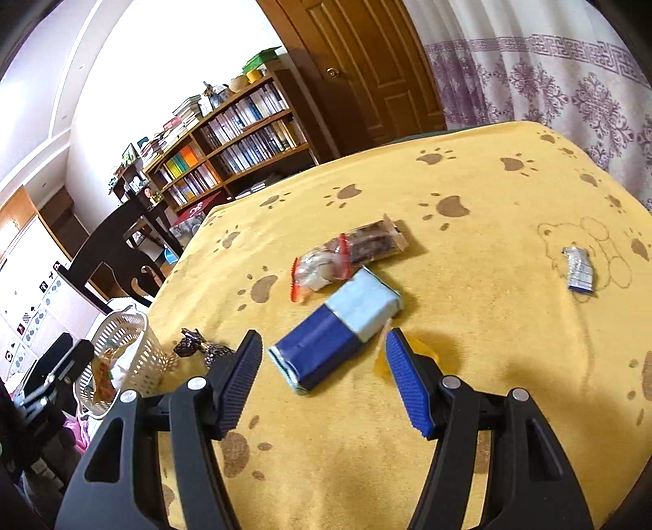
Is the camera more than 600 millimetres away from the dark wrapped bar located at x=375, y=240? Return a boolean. false
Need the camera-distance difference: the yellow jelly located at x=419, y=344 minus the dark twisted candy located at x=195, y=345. approx. -90 millimetres
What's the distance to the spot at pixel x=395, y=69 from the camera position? approx. 1108 millimetres
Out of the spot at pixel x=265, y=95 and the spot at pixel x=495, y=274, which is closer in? the spot at pixel x=495, y=274
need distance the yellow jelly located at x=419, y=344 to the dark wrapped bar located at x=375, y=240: approx. 124 millimetres
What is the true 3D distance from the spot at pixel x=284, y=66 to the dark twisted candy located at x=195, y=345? approx. 1646 millimetres
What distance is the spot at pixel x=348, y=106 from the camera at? approx. 1370 millimetres
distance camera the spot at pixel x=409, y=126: approx. 1363 millimetres
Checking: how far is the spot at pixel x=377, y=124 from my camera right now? approx. 1416 millimetres
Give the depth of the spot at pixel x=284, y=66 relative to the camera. approx. 1181 millimetres
